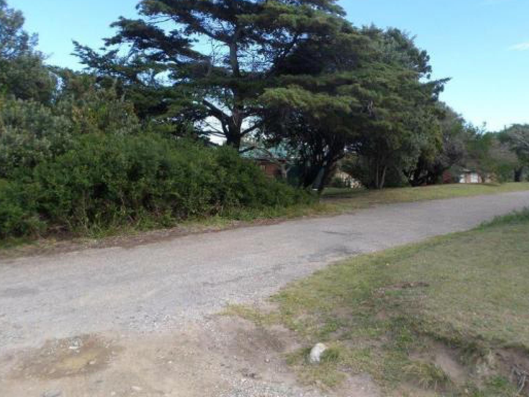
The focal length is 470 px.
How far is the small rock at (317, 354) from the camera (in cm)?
405.9
